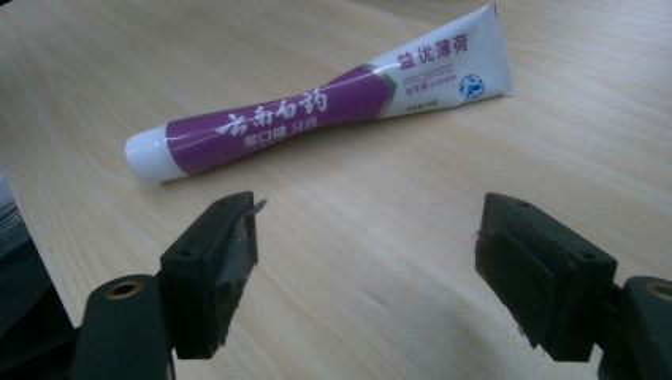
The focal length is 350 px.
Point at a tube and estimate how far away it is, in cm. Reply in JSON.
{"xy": [317, 114], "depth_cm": 16.4}
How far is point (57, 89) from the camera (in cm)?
27.0
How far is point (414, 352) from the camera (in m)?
0.12
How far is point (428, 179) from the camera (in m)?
0.16
